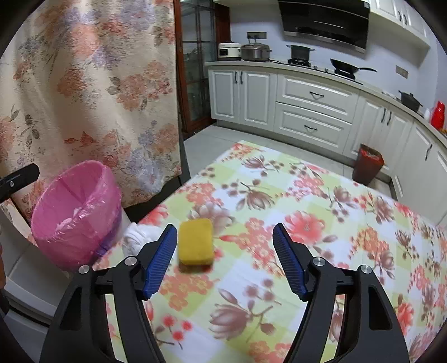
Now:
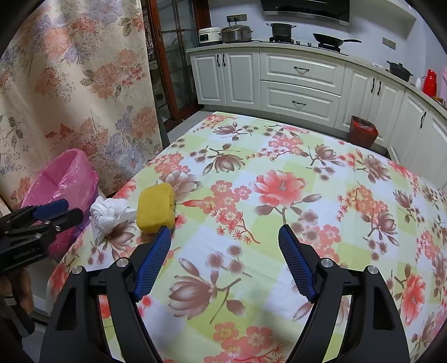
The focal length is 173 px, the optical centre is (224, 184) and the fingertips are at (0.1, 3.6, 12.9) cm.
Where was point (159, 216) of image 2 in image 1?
[203, 251]
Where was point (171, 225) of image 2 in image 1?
[213, 260]
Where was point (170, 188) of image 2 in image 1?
[211, 224]
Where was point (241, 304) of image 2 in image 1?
[272, 326]
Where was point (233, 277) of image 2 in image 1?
[266, 305]
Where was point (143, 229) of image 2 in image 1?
[184, 262]
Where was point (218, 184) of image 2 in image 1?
[251, 222]
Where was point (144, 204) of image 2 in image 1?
[186, 238]
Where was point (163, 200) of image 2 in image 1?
[205, 237]
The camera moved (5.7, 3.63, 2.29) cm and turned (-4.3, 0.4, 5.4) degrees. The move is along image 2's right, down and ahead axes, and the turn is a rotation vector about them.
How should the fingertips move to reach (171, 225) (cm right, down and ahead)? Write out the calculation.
Match in image 1: (213, 260)
Lens distortion: small
With the camera's turn undone = (213, 260) rotated by (4.3, -0.4, -5.4) degrees = (219, 246)
Shift in x = 219 − 171 = 48 px
Pixels from centre = 219 − 224 = -5 px
Depth = (focal length × move right − pixels from centre × move ahead) / shift = (173 × 5.7 − (-5) × 2.29) / 48 = (986.1 − (-11.45)) / 48 = 997.55 / 48 = 20.8 cm
Right of the camera ≈ -6.7 cm
Down from the camera ≈ 5.2 cm
Offset = (right, down, depth) − fingertips = (-6.7, 5.2, 20.8) − (0.1, 3.6, 12.9) = (-6.8, 1.6, 7.9) cm
Between the fingers? no
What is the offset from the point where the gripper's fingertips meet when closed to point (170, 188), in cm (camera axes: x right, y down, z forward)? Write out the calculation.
Match in image 1: (211, 224)
Lens distortion: small
With the camera's turn undone = (211, 224) rotated by (4.3, -0.4, -5.4) degrees = (213, 212)
Shift in x = 213 − 170 = 43 px
Pixels from centre = 213 − 224 = -11 px
Depth = (focal length × move right − pixels from centre × move ahead) / shift = (173 × 5.7 − (-11) × 2.29) / 43 = (986.1 − (-25.19)) / 43 = 1011.29 / 43 = 23.5 cm
Right of the camera ≈ -7.6 cm
Down from the camera ≈ 0.6 cm
Offset = (right, down, depth) − fingertips = (-7.6, 0.6, 23.5) − (0.1, 3.6, 12.9) = (-7.7, -3.0, 10.6) cm
Between the fingers? no
